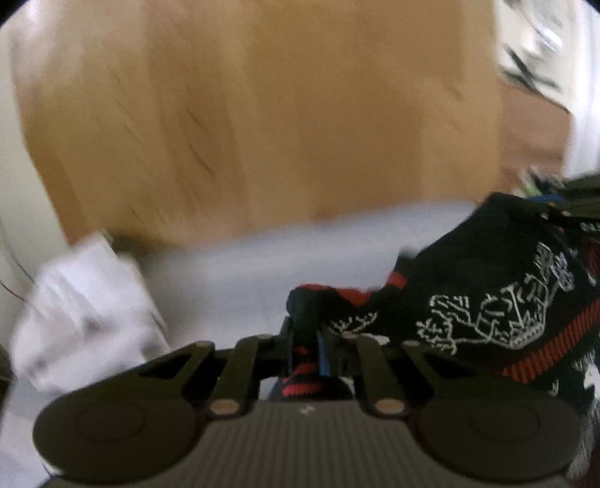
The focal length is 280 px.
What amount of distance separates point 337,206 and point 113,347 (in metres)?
0.351

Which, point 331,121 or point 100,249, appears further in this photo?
point 331,121

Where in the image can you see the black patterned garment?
(487, 300)

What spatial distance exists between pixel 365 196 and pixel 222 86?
265 millimetres

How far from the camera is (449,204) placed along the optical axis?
1.329 feet

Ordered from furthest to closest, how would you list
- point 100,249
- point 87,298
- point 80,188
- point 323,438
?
point 80,188 > point 100,249 > point 87,298 > point 323,438

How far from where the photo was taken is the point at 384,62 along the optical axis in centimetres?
30.5

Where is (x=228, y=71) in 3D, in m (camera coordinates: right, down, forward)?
(-0.095, -0.228, 0.279)

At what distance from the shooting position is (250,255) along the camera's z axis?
33.3 cm

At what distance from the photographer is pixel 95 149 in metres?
0.282

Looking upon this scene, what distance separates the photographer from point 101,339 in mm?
195

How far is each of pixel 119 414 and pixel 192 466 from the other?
1.00 inches

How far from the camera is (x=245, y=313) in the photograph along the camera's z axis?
257mm

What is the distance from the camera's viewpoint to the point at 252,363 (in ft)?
0.262

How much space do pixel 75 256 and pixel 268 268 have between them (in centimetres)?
24.8

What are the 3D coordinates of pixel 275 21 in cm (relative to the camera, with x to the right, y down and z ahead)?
(-3.7, -28.6, 24.8)

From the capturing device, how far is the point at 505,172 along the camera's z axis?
424 millimetres
